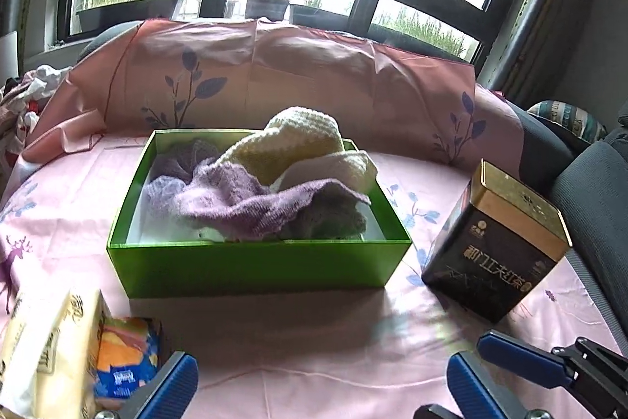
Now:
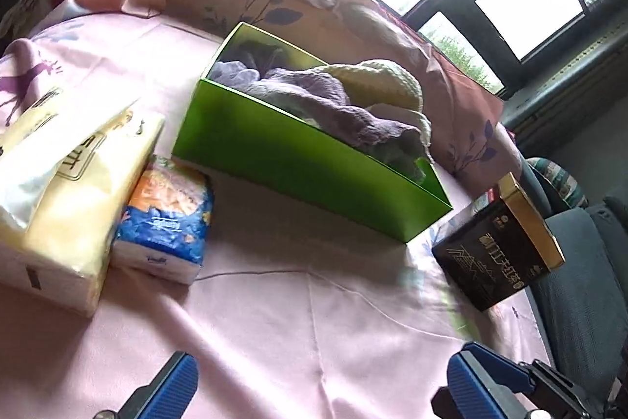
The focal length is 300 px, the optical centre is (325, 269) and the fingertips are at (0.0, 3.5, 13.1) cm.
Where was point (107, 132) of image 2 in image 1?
[60, 326]
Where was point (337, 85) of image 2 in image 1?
[238, 172]
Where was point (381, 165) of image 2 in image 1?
[303, 242]
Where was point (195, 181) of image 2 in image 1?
[140, 330]
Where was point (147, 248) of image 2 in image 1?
[116, 398]
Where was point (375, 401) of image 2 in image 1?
out of view
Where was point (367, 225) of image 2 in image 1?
[334, 287]
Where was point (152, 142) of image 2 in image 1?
[94, 316]
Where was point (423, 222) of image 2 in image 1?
[392, 261]
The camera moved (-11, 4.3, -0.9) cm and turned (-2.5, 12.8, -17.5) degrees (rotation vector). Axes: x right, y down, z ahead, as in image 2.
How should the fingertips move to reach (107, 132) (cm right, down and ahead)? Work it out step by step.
Match in image 1: (60, 326)
Lens distortion: too large to triangulate
Depth by eye: about 11.3 cm
Right of the camera: about -11.4 cm
Down from the camera: about -7.1 cm
Offset = (right, down, depth) - fingertips = (-11.4, -7.1, 11.3) - (0.0, 3.5, 13.1) = (-11.4, -10.6, -1.8) cm
Between the fingers? no
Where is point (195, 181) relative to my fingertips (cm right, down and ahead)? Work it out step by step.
Match in image 1: (140, 330)
Lens distortion: too large to triangulate
Depth by eye: about 17.0 cm
Right of the camera: about -8.2 cm
Down from the camera: about -5.5 cm
Offset = (right, down, depth) - fingertips = (-8.2, -5.5, 17.0) - (0.0, 3.5, 13.1) = (-8.2, -9.0, 3.9) cm
Between the fingers? no
